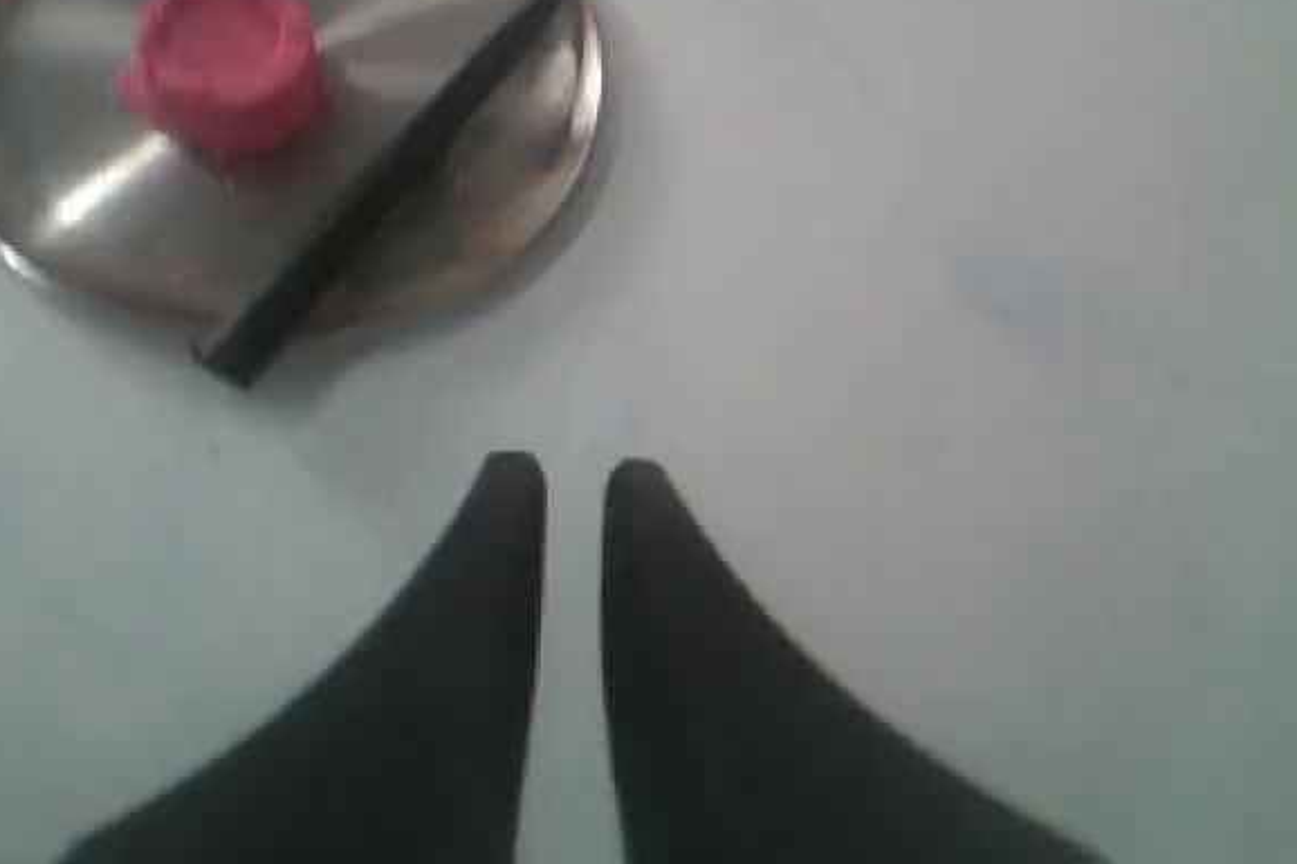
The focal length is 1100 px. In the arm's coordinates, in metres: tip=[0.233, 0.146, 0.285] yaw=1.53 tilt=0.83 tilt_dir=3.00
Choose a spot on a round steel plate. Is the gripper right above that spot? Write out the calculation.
Round steel plate: at (37, 126)
Spot straight below the gripper: (478, 749)
Gap right in the image ≈ -0.196 m
Gap up in the image ≈ 0.238 m
Image right, in the arm's axes = (cos(yaw), sin(yaw)) = (cos(1.53), sin(1.53)) = (0.041, 0.999)
Image up, in the arm's axes = (-sin(yaw), cos(yaw)) = (-0.999, 0.041)
Move = gap right · image right + gap up · image up = -0.196 · (0.041, 0.999) + 0.238 · (-0.999, 0.041) = (-0.246, -0.186) m
New position = tip + move = (0.233, 0.146) + (-0.246, -0.186) = (-0.013, -0.040) m
Length of the move = √((-0.246)² + (-0.186)²) = 0.308 m
Lined up (within 0.02 m)? 0.308 ≥ 0.02, so no
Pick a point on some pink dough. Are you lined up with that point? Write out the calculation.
Pink dough: at (223, 57)
Spot straight below the gripper: (478, 749)
Gap right in the image ≈ -0.117 m
Gap up in the image ≈ 0.252 m
Image right, in the arm's axes = (cos(yaw), sin(yaw)) = (cos(1.53), sin(1.53)) = (0.041, 0.999)
Image up, in the arm's axes = (-sin(yaw), cos(yaw)) = (-0.999, 0.041)
Move = gap right · image right + gap up · image up = -0.117 · (0.041, 0.999) + 0.252 · (-0.999, 0.041) = (-0.257, -0.107) m
New position = tip + move = (0.233, 0.146) + (-0.257, -0.107) = (-0.024, 0.039) m
Length of the move = √((-0.257)² + (-0.107)²) = 0.278 m
Lined up (within 0.02 m)? 0.278 ≥ 0.02, so no
